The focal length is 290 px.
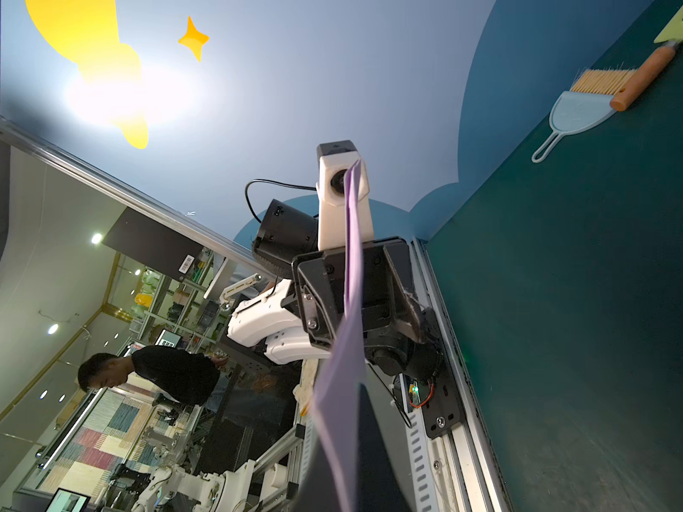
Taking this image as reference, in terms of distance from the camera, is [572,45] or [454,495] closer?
[454,495]

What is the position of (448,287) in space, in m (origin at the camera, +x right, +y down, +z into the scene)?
(0.206, 0.054, 0.560)

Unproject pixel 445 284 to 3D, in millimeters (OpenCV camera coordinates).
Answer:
(204, 51, 572)

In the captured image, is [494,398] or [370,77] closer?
[494,398]

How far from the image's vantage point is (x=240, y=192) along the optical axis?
2.225 feet

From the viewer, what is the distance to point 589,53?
486 mm

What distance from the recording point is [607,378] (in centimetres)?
29.9

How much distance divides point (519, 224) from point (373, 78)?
36.1cm

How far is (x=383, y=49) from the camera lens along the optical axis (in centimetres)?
51.2

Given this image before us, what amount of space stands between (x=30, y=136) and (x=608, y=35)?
115.1cm

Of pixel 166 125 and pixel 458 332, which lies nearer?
pixel 458 332

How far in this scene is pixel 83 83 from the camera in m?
0.562

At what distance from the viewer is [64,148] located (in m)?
0.637

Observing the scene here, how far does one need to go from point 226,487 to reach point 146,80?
101.3cm

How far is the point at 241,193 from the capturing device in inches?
26.71

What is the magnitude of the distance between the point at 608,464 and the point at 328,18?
2.183 ft

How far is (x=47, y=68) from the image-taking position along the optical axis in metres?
0.552

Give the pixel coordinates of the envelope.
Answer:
(351, 354)
